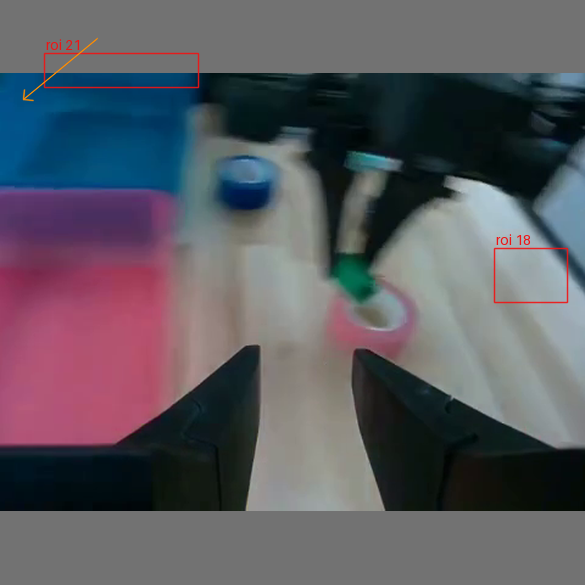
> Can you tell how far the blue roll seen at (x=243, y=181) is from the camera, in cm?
37.4 cm
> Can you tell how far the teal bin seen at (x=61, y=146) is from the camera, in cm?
41.3 cm
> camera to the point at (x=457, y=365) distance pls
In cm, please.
30.2 cm
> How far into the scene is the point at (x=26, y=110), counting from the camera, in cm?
40.5 cm
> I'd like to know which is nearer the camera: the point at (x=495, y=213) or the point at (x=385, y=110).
The point at (x=385, y=110)
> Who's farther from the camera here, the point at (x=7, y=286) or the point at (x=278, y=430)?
The point at (x=7, y=286)
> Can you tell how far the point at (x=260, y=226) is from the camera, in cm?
37.4 cm
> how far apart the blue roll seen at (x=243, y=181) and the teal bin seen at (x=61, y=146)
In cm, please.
21.3 cm
